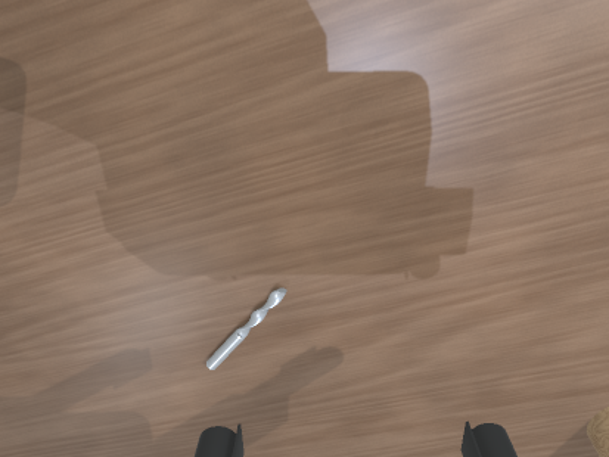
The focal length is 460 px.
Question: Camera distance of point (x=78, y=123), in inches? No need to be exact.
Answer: 7 inches.

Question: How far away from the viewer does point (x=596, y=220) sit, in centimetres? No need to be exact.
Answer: 19 centimetres.

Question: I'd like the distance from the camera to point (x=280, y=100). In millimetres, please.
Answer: 170 millimetres.

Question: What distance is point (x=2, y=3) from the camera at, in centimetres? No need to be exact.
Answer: 16 centimetres.

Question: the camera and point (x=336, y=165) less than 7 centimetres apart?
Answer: No.

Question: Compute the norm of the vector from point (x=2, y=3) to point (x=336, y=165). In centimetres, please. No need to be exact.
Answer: 13 centimetres.

